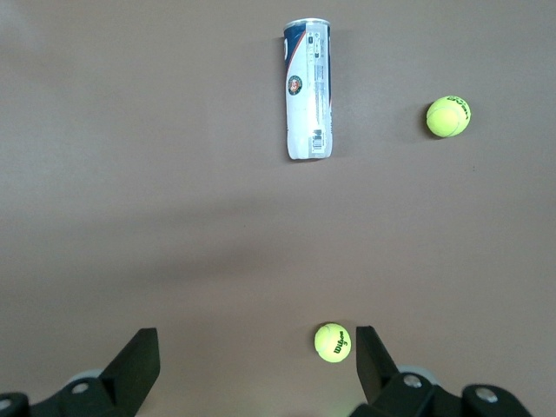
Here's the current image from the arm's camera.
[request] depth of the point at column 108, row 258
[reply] That's 64.4 cm.
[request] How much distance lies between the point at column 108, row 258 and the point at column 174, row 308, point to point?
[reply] approx 16.0 cm
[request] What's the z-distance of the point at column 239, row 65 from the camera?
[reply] Close to 58.3 cm.
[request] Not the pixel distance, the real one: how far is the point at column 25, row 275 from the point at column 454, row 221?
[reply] Close to 83.3 cm.
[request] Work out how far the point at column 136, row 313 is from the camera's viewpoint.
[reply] Looks like 66.4 cm.
